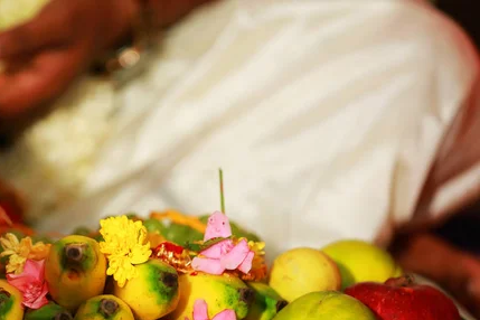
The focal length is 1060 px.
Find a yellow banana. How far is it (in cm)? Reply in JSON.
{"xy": [75, 271], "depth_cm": 62.9}
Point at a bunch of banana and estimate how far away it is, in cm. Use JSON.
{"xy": [75, 317], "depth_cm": 63.2}
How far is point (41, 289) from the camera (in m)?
0.646
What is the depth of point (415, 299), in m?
0.696
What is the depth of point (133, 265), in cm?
65.2
